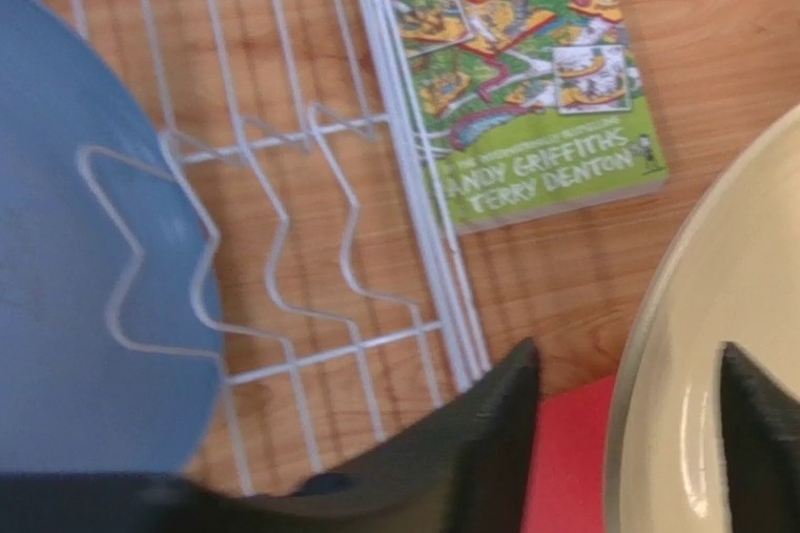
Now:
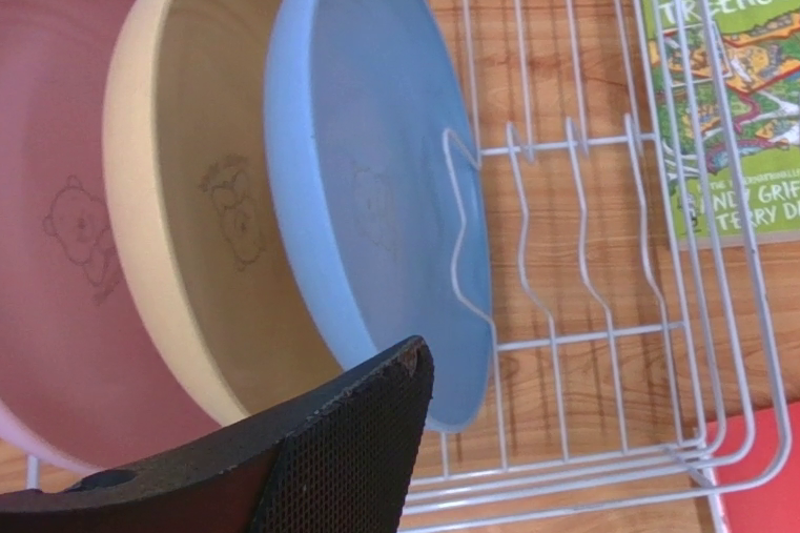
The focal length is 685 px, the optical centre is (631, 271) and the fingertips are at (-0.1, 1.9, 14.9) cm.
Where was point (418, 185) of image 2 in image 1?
[76, 214]
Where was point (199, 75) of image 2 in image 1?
out of view
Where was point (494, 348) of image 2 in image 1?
[223, 383]
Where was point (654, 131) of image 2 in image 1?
[388, 111]
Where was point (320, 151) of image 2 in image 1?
out of view
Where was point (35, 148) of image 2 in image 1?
out of view
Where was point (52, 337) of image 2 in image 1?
out of view
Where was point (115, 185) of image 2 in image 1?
out of view
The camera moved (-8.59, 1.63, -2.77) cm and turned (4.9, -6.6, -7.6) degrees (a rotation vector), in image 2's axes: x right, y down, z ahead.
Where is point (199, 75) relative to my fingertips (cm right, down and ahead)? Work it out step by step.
In image 1: out of view, so can't triangulate
Depth by eye ≈ 24.8 cm
Right of the camera ≈ -15.9 cm
Down from the camera ≈ -7.2 cm
From the fingertips = (right, down, depth) − fingertips = (-15.9, -7.2, 24.8) − (-0.1, 1.9, 14.9) = (-15.8, -9.1, 9.9) cm
If I closed now, would that point be between the fingertips? no
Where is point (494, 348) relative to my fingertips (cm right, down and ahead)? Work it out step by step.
In image 1: (223, 383)
Lens distortion: small
Corrected for the turn = (223, 383) rotated by (-4.9, 6.6, 7.6) degrees = (304, 388)
Parallax in x = 304 − 494 = -190 px
Pixels from centre = 304 − 631 = -327 px
Depth = (focal length × move right − pixels from centre × move ahead) ÷ parallax = (685 × (-8.59) − (-327) × (-2.77)) ÷ (-190) = (-5884.15 − 905.79) ÷ (-190) = -6789.94 ÷ (-190) = 35.7 cm
Right of the camera = (x − centre x) × depth ÷ focal length = (494 − 631) × 35.7 ÷ 685 = -7.1 cm
Down from the camera = (y − centre y) × depth ÷ focal length = (348 − 271) × 35.7 ÷ 685 = 4.0 cm
From the fingertips = (right, down, depth) − fingertips = (-7.1, 4.0, 35.7) − (-0.1, 1.9, 14.9) = (-7.0, 2.1, 20.8) cm
If I closed now, would that point be between the fingertips? no
